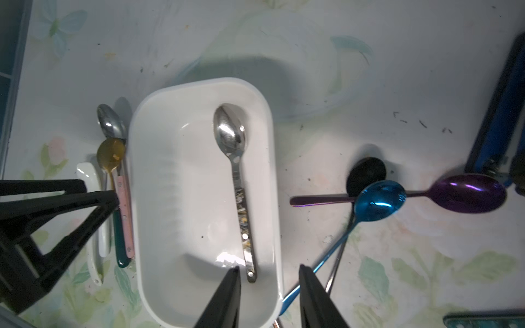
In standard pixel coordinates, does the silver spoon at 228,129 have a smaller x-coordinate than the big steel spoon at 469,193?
Yes.
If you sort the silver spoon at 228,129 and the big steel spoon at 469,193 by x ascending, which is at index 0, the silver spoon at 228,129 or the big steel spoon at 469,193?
The silver spoon.
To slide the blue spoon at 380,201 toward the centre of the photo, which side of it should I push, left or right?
Right.
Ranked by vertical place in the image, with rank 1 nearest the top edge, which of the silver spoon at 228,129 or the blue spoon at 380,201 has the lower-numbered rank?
The silver spoon.
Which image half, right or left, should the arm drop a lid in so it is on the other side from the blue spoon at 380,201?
Left.
